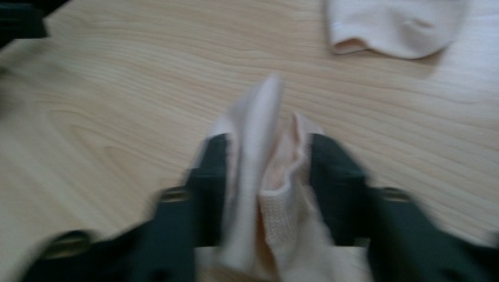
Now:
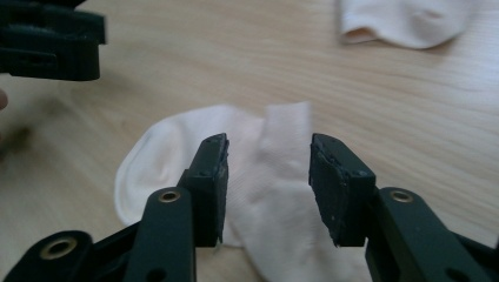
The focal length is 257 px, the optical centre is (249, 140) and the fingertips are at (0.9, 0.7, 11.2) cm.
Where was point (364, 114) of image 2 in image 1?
[359, 132]
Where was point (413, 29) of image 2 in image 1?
[404, 39]
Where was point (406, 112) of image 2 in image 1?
[402, 128]
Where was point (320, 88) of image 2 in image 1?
[313, 104]
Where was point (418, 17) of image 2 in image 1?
[408, 26]
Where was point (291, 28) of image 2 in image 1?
[278, 38]
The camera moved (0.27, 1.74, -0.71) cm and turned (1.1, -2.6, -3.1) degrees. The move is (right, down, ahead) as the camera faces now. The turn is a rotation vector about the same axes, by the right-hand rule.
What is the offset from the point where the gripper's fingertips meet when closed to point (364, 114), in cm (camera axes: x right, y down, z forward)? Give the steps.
Same point in image 1: (359, 132)
Lens distortion: small
Without the rotation = (359, 132) rotated by (-1.1, 2.6, 3.1) degrees = (373, 143)
Shift in y = 143 - 114 = 29 px
Pixels from centre = 143 - 140 = 3 px
Depth = (focal length · move down - pixels from centre · move ahead) / shift = (257 · 1.74 - 3 · (-0.71)) / 29 = (447.18 - (-2.13)) / 29 = 449.31 / 29 = 15.5 cm
Right of the camera = (x - centre x) · depth / focal length = (364 - 249) · 15.5 / 257 = 6.9 cm
Down from the camera = (y - centre y) · depth / focal length = (114 - 140) · 15.5 / 257 = -1.6 cm
Offset = (right, down, depth) - fingertips = (6.9, -1.6, 15.5) - (0.9, 0.7, 11.2) = (6.0, -2.3, 4.3) cm
Between the fingers? no
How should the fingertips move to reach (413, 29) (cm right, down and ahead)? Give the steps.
Same point in image 1: (404, 39)
Lens distortion: small
Without the rotation = (404, 39) rotated by (-1.1, 2.6, 3.1) degrees = (424, 51)
Shift in y = 51 - 29 = 22 px
Pixels from centre = 51 - 140 = -89 px
Depth = (focal length · move down - pixels from centre · move ahead) / shift = (257 · 1.74 - (-89) · (-0.71)) / 22 = (447.18 - 63.19) / 22 = 383.99 / 22 = 17.5 cm
Right of the camera ≈ 11.4 cm
Down from the camera ≈ -7.7 cm
Offset = (right, down, depth) - fingertips = (11.4, -7.7, 17.5) - (0.9, 0.7, 11.2) = (10.5, -8.4, 6.3) cm
Between the fingers? no
